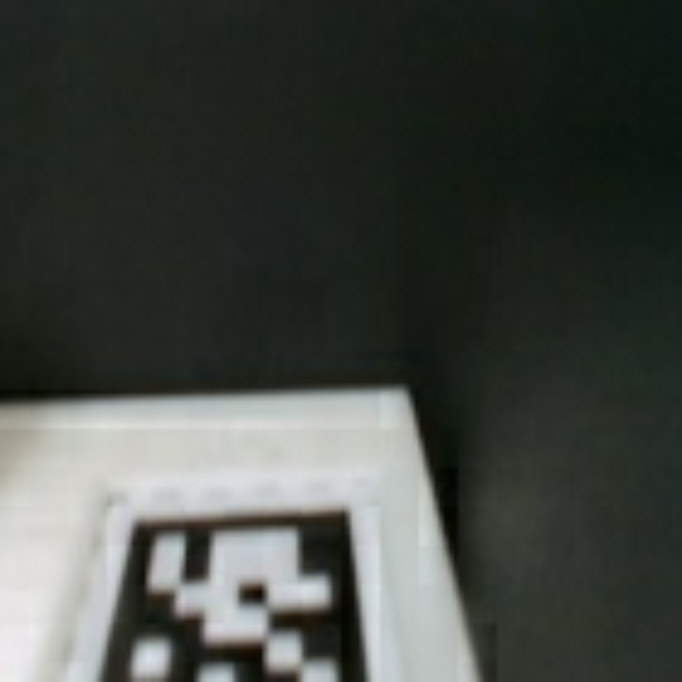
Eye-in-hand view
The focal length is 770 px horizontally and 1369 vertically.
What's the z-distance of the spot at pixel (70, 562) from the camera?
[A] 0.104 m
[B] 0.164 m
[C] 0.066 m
C
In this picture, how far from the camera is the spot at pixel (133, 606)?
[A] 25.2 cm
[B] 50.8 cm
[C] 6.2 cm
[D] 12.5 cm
C
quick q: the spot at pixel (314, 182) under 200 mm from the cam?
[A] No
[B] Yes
B
